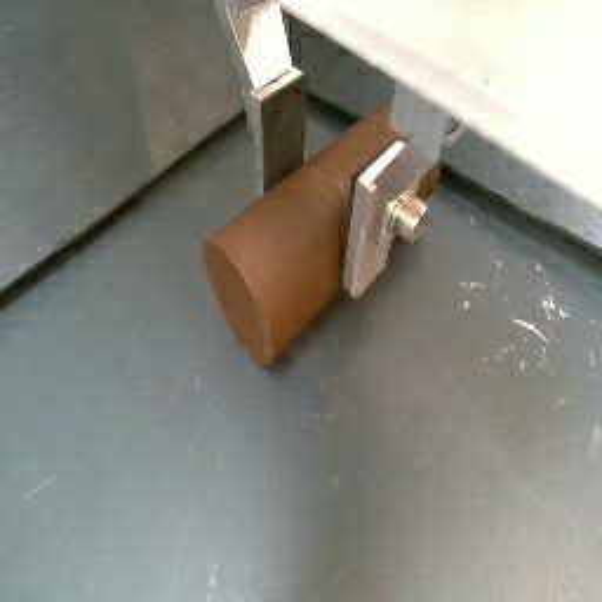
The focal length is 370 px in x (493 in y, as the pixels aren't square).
The 3D distance between the point at (318, 339) and the point at (123, 309) comes to 0.09 m.
The point at (318, 339) has a depth from the camera of 0.15 m.
The camera is separated from the point at (243, 431) by 0.13 m.
